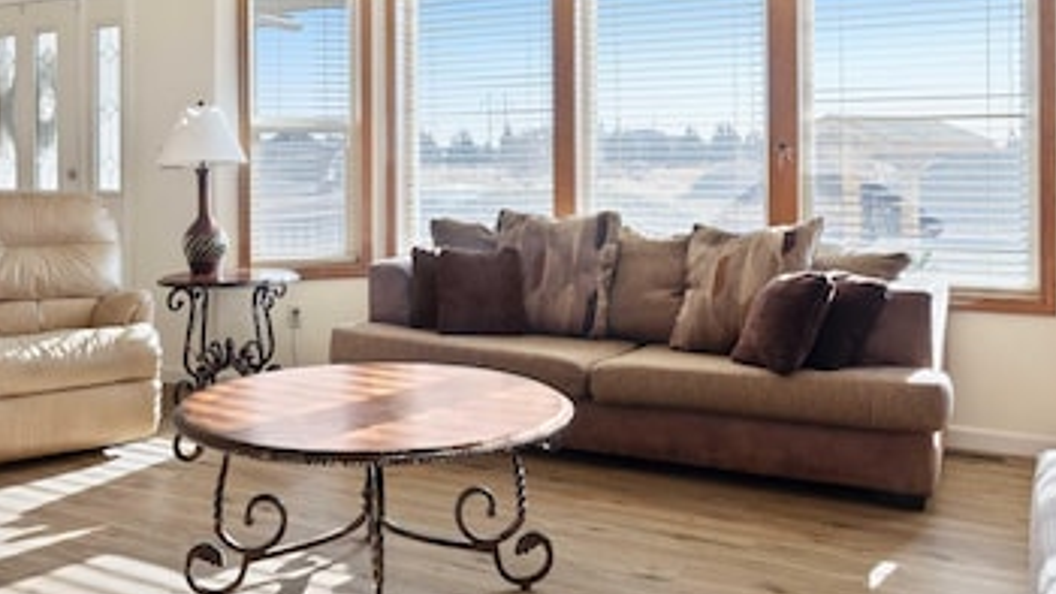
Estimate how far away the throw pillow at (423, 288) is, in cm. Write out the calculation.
Endpoints: (424, 247), (421, 329)
Actual span ≈ 36.3 cm
Apparent span = √((424 - 421)² + (329 - 247)²) = 82 px
Focal length ≈ 1030 px
Depth = focal length · actual span / apparent span = 1030 · 36.3 / 82 = 456.0 cm
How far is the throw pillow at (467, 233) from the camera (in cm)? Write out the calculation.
Endpoints: (430, 232), (496, 235)
Actual span ≈ 31.2 cm
Apparent span = √((496 - 430)² + (235 - 232)²) = 66 px
Depth = focal length · actual span / apparent span = 1030 · 31.2 / 66 = 486.9 cm
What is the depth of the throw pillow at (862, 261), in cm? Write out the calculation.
Endpoints: (814, 259), (911, 265)
Actual span ≈ 36.7 cm
Apparent span = √((911 - 814)² + (265 - 259)²) = 97 px
Depth = focal length · actual span / apparent span = 1030 · 36.7 / 97 = 389.7 cm
